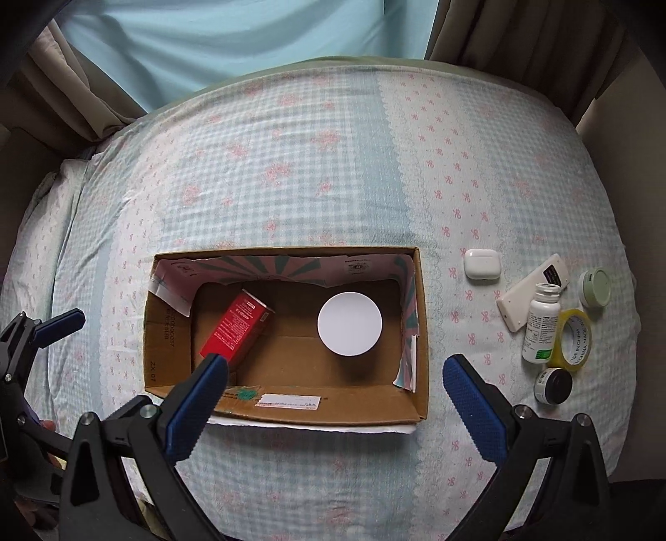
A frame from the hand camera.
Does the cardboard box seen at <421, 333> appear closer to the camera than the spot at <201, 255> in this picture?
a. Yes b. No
a.
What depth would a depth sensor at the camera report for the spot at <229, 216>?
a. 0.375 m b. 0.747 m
a.
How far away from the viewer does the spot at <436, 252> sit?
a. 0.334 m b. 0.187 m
a.
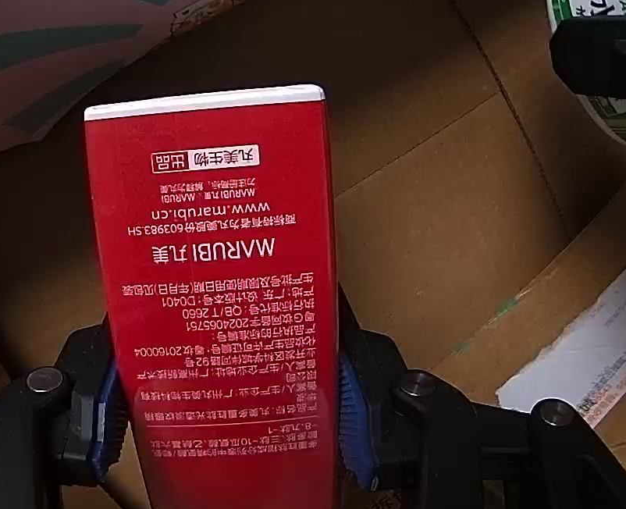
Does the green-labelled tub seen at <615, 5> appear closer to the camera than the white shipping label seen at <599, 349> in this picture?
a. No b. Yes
b.
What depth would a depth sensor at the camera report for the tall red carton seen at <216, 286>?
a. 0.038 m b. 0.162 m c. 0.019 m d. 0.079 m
d.
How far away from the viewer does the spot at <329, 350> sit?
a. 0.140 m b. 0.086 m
b.
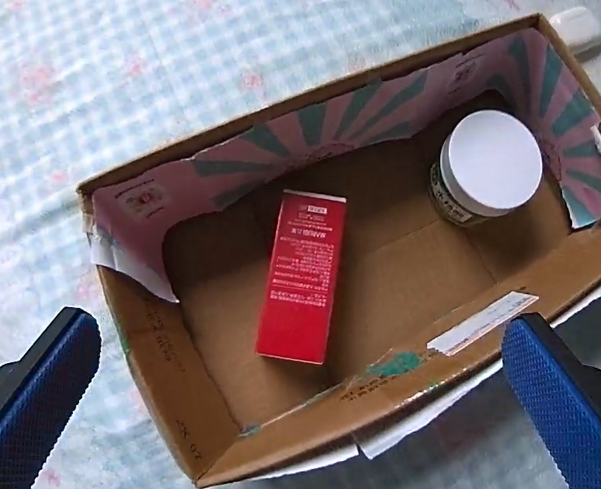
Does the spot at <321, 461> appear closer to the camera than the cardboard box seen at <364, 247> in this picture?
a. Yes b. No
a.
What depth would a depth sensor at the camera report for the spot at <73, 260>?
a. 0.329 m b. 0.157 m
a.
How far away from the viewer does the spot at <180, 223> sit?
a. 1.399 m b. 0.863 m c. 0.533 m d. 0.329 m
d.
